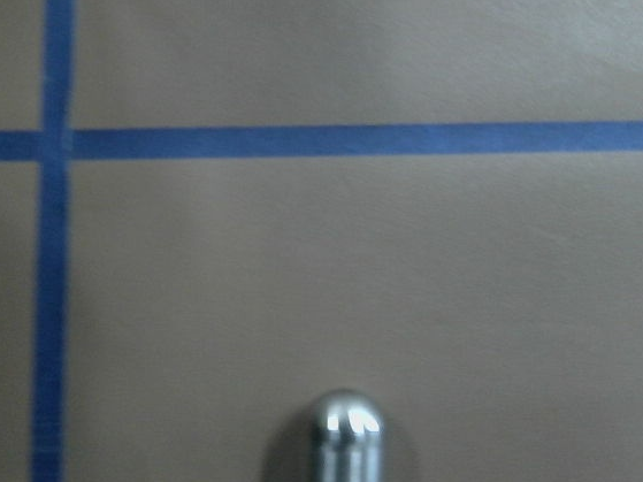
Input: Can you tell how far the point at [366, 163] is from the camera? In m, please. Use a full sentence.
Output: The scene depth at the point at [366, 163] is 0.170 meters.
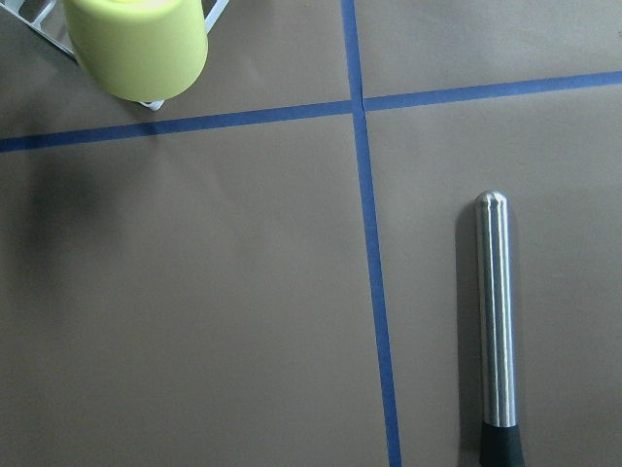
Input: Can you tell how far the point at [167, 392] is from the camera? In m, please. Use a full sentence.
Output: The scene depth at the point at [167, 392] is 0.355 meters.
